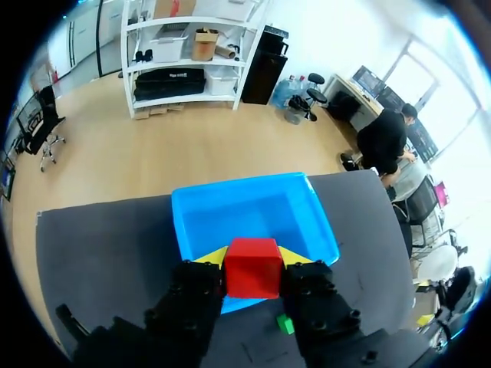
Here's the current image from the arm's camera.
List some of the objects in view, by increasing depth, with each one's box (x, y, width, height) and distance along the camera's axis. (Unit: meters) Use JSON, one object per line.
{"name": "blue plastic tray", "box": [172, 172, 167, 141], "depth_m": 0.316}
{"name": "black case", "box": [134, 68, 72, 32], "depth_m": 1.074}
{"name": "white plastic bin", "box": [204, 66, 35, 29], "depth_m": 1.237}
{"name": "white metal shelf", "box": [133, 90, 103, 19], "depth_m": 1.340}
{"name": "computer monitor", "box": [353, 66, 32, 32], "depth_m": 1.647}
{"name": "black stool", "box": [305, 88, 22, 34], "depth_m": 1.668}
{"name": "black office chair", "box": [305, 73, 22, 48], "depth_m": 1.680}

